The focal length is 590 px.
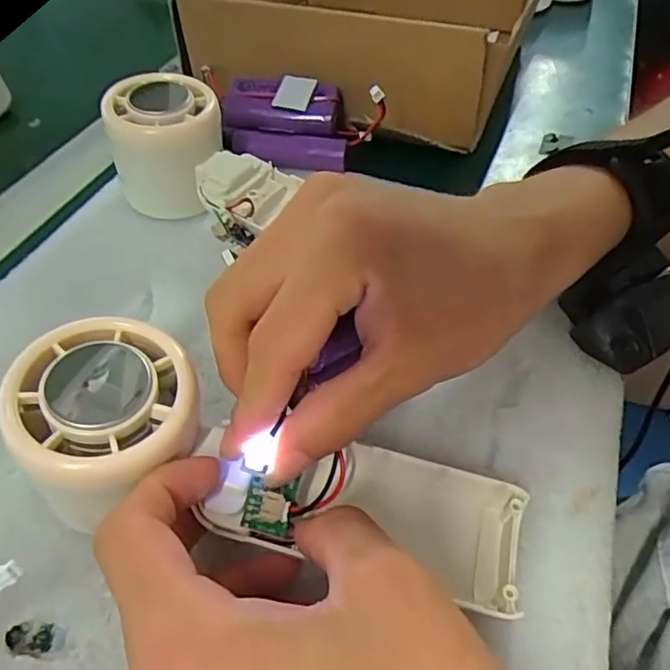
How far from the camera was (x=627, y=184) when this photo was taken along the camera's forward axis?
231 millimetres

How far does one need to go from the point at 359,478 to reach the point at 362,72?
249 mm

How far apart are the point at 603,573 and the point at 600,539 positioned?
0.036 feet

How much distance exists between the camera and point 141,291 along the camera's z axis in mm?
281

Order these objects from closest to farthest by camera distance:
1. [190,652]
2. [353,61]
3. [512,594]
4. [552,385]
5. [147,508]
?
[190,652] → [147,508] → [512,594] → [552,385] → [353,61]

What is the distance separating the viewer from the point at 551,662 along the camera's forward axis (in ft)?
0.577

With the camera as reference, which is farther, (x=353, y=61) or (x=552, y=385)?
(x=353, y=61)

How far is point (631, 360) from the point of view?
0.766ft

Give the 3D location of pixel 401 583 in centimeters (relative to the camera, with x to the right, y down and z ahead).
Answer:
(1.5, 5.6, 13.1)

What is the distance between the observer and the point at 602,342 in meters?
0.239

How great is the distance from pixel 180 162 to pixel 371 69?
0.428ft

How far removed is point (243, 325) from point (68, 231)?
6.69 inches

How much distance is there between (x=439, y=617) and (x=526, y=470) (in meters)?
0.102

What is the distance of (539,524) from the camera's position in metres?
0.202

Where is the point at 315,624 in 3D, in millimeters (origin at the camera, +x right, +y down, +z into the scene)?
(-4, 62, 126)

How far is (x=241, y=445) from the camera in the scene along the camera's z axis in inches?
6.89

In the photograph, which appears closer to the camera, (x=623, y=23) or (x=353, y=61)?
(x=353, y=61)

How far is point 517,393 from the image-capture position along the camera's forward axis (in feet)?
0.777

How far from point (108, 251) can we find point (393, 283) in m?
0.184

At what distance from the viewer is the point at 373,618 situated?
0.125 m

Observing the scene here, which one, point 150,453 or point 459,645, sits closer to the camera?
point 459,645

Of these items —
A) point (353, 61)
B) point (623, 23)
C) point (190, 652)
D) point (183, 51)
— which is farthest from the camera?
point (623, 23)

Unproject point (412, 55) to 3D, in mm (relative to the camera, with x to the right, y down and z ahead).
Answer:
(44, -159, 334)
